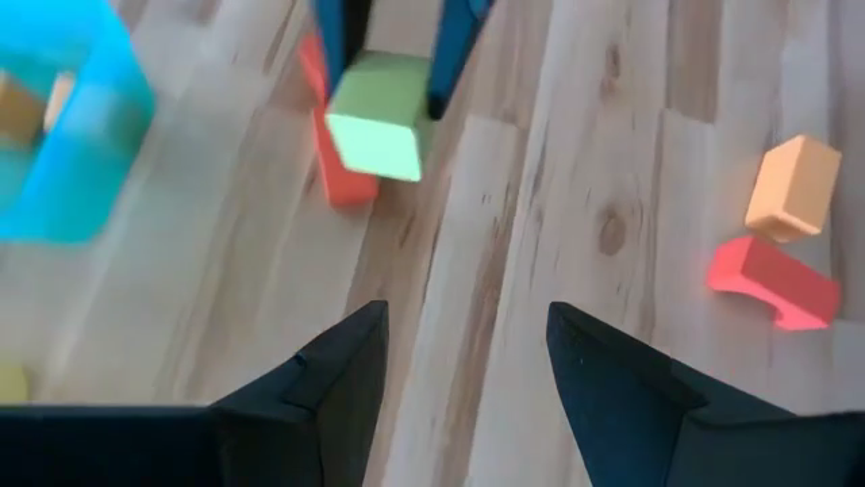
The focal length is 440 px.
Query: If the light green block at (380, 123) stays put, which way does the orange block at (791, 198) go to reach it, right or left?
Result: Left
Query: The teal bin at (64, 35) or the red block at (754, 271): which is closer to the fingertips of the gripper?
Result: The red block
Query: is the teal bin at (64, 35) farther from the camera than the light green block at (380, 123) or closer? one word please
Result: Farther
